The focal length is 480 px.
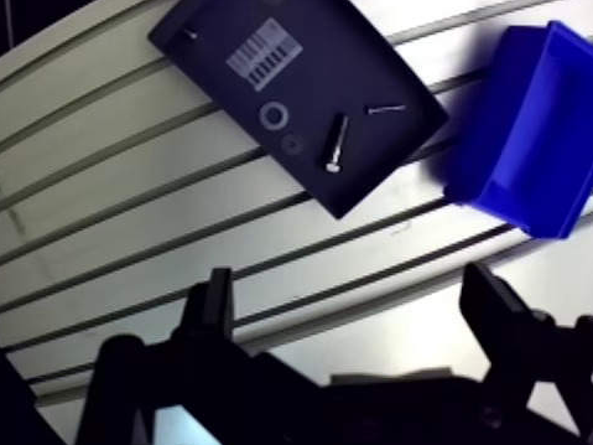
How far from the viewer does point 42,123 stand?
0.376m

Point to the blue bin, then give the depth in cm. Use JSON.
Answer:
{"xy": [542, 122], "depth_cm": 39.2}

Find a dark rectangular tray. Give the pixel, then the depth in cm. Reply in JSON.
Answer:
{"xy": [363, 74], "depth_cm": 36.5}

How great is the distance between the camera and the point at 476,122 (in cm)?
37.5

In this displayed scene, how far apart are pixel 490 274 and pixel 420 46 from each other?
0.871 ft

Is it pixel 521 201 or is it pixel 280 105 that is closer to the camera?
pixel 280 105

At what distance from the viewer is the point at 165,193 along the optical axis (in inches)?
15.95

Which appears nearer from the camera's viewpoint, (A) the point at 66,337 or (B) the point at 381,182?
(B) the point at 381,182

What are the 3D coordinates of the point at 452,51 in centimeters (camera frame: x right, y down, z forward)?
(13.2, -14.2, 36.5)

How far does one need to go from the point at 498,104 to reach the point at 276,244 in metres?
0.226

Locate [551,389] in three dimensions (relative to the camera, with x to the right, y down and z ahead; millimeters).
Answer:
(327, 210, 514)

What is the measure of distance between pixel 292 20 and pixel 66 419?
49.9cm

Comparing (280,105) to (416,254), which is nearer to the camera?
(280,105)

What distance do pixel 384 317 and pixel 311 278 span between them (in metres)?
0.082

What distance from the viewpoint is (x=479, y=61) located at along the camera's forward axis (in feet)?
1.210

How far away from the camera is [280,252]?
0.428 m

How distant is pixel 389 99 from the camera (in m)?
0.374

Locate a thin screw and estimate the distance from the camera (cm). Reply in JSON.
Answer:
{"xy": [386, 108], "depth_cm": 37.2}

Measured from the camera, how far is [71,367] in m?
0.471

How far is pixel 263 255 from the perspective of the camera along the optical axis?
1.405 feet
